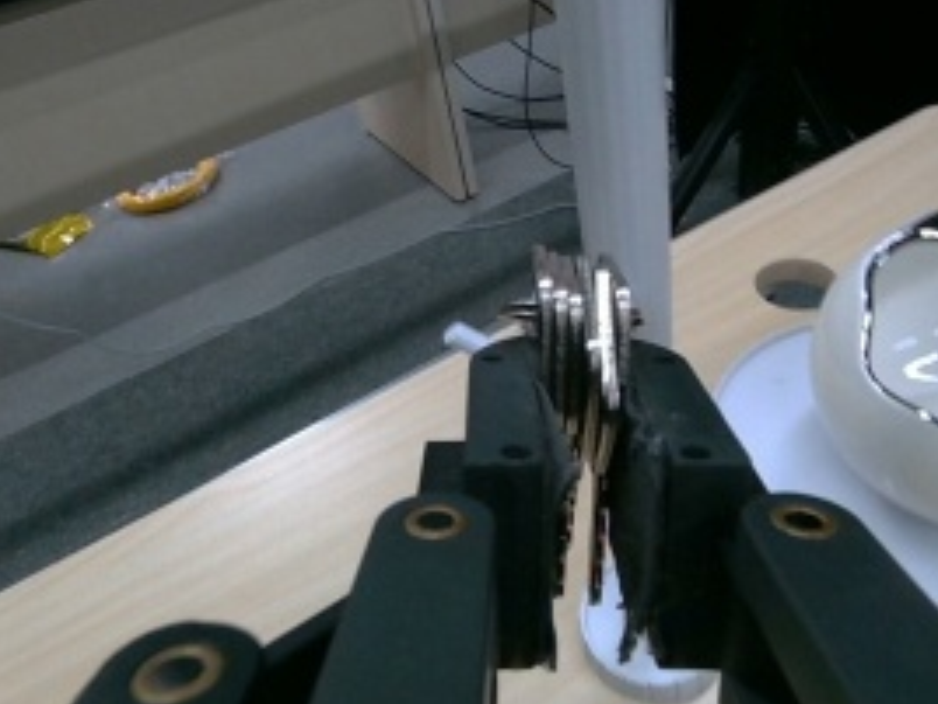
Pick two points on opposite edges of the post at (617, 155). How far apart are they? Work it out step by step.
Physical size ≈ 2.3 cm
Endpoints: (572, 157), (667, 153)
Apparent size = √((667 − 572)² + (157 − 153)²) = 95 px
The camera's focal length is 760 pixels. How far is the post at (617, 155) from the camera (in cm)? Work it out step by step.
Depth = focal length × physical size / apparent size = 760 × 2.3 / 95 = 18.4 cm
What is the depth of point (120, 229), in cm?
194.2
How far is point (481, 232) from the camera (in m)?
1.680
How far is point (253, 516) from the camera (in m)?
0.391
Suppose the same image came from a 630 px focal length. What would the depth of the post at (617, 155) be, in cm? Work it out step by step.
Depth = focal length × physical size / apparent size = 630 × 2.3 / 95 = 15.3 cm
